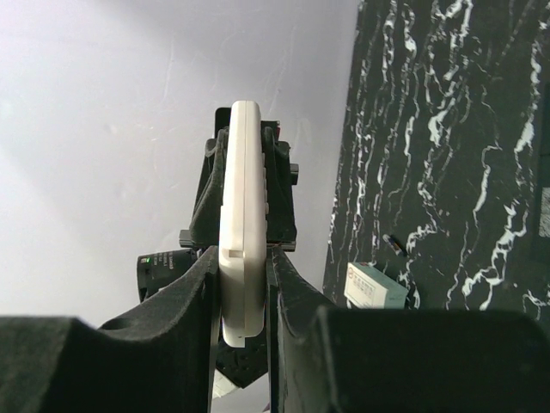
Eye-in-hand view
> How much more distant from the viewpoint is point <306, 107> than point <488, 284> in cm? Number only.
32.1
> How far does the camera sit from point <307, 316> in cm? Number only.
7.8
> Estimate the camera's range to point <69, 26>. In cm, please. Number only.
57.5
